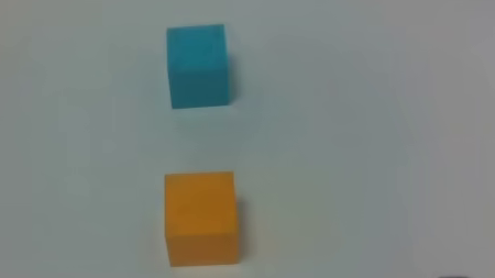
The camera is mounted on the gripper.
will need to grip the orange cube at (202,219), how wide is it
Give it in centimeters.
3.9 cm

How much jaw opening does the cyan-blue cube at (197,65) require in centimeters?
4.2 cm

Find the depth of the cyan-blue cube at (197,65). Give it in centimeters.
43.3 cm

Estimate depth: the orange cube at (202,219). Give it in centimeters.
36.4 cm

